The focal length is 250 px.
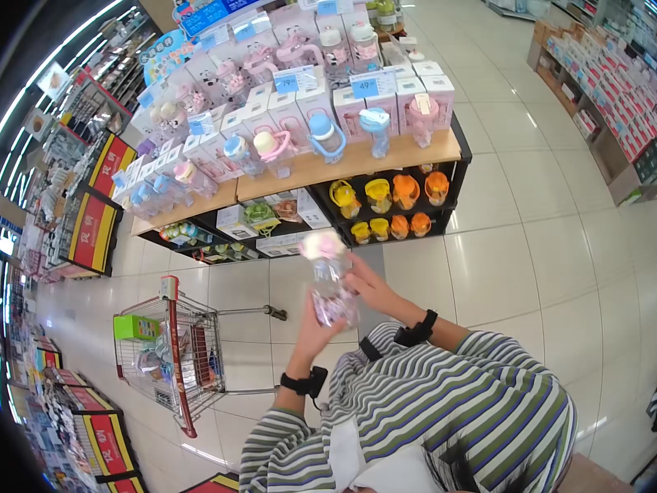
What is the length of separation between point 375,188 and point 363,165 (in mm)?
167

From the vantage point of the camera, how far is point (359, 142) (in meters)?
0.833

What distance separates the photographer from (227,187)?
0.979m

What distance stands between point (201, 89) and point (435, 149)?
987 mm

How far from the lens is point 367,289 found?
454mm

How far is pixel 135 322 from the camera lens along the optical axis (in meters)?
1.010

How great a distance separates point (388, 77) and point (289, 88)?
12.32 inches

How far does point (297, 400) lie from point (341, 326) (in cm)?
17.8

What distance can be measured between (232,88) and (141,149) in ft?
2.945

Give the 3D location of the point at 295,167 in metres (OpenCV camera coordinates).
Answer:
(-0.121, -0.283, 0.868)

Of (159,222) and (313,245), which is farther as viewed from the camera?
(159,222)

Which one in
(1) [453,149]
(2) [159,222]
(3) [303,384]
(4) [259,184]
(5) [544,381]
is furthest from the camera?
(2) [159,222]

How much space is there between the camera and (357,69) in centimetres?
80.6

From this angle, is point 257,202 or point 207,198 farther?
point 257,202

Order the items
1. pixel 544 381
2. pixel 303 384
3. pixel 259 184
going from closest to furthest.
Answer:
pixel 544 381, pixel 303 384, pixel 259 184

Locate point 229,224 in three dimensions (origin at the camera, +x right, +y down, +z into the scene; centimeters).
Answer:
(-49.7, -10.7, 119.6)

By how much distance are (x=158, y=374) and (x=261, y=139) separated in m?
1.363

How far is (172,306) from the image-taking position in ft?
2.318

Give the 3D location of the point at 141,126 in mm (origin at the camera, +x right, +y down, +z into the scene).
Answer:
(-974, -590, 909)

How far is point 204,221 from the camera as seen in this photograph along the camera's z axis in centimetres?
112.3

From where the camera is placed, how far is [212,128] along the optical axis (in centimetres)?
75.0

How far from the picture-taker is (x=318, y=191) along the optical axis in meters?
0.960
